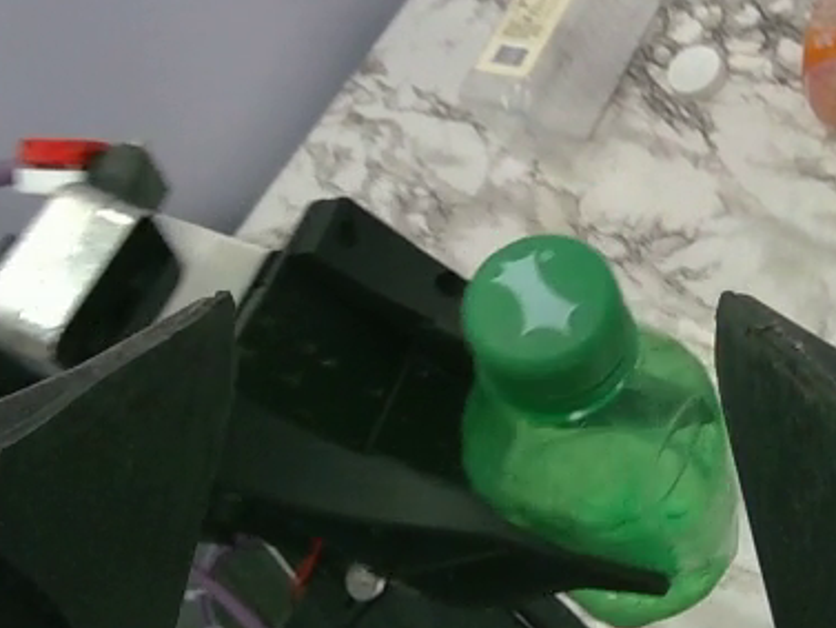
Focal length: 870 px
> After mirroring the image top-to-bottom, which would appear higher, the green bottle at (644,460) or the green cap at (551,331)?
The green bottle
> Using top-left origin pixel coordinates, which of the green bottle at (644,460) or the green cap at (551,331) has the maximum vertical coordinate?
The green bottle
> Which way does the green bottle at (644,460) travel if it's shoved inward, toward the photo's middle, right or left?
Left
